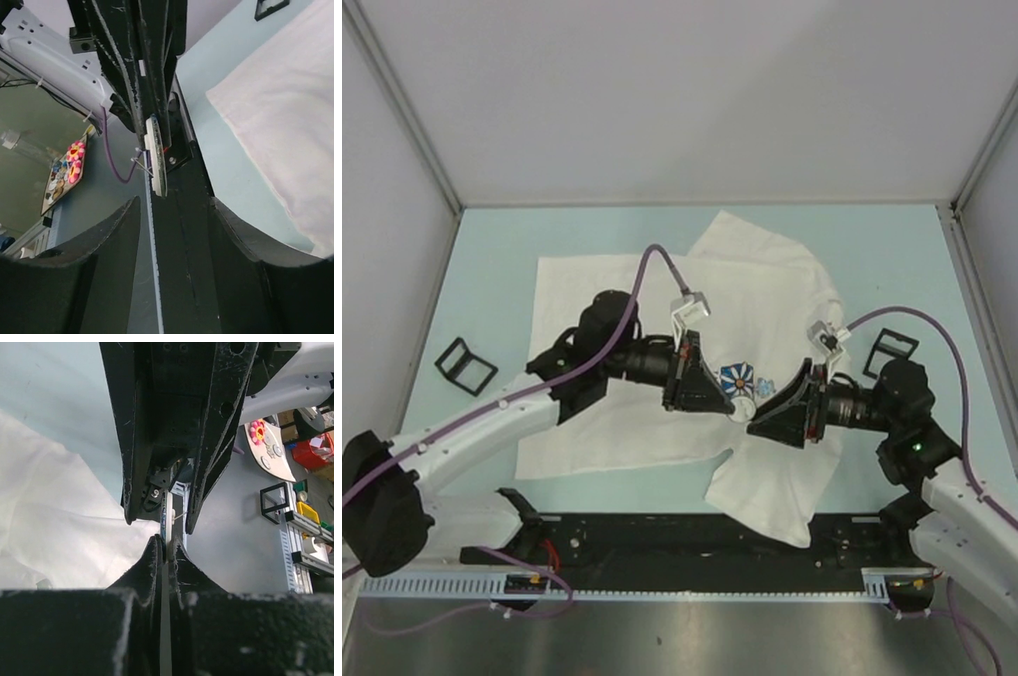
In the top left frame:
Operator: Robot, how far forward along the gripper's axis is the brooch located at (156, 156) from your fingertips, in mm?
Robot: 7 mm
